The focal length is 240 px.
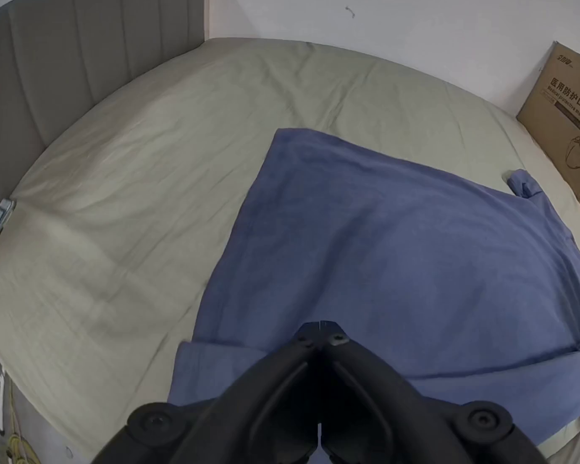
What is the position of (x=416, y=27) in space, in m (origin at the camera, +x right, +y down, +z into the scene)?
(0.456, -0.783, 0.595)

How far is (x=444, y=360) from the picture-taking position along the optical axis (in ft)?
0.57

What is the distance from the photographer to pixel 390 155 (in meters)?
0.34

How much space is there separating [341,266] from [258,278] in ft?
0.26

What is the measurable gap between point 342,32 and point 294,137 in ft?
2.47

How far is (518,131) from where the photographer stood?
0.58 m

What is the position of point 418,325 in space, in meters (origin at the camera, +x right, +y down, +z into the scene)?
(0.119, 0.090, 0.192)

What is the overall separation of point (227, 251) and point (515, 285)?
36.1 cm

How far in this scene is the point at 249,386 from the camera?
0.06 meters

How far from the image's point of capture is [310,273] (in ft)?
0.71

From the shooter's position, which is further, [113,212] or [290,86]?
[290,86]

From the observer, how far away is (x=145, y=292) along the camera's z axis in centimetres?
19.7

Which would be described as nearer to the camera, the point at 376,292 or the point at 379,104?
the point at 376,292

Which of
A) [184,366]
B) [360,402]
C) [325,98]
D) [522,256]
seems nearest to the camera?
[360,402]

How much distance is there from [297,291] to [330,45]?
976 millimetres

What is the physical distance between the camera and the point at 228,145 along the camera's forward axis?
320 mm

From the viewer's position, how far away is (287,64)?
0.55 meters

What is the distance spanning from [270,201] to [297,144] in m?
0.12

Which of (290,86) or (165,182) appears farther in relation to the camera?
(290,86)

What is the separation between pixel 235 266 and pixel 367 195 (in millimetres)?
174

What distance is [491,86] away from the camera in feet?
2.15

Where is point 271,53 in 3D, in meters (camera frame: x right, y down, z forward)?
(-0.073, -0.559, 0.619)

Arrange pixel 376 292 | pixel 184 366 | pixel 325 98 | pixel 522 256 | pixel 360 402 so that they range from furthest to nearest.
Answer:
pixel 325 98
pixel 522 256
pixel 376 292
pixel 184 366
pixel 360 402
